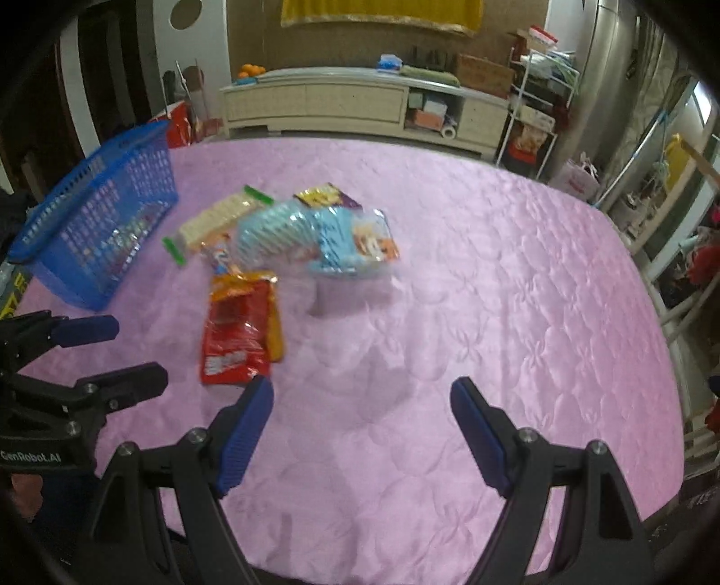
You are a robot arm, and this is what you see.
Pixel column 437, row 447 vs pixel column 195, row 290: is the first one farther from the camera? Write 1 for yes and 0 for no.
Answer: 0
Of the two, pixel column 463, row 330 and pixel column 489, row 395, which is closest to the camera?
Answer: pixel column 489, row 395
What is the distance between the camera and pixel column 358, row 108? I need it in millimetres.
Answer: 1180
How far is pixel column 274, row 360 from me, looking through this camera? I need it in millimetres.
Answer: 193
Estimate depth: pixel column 340, row 522. I need it in millimetres.
Answer: 133
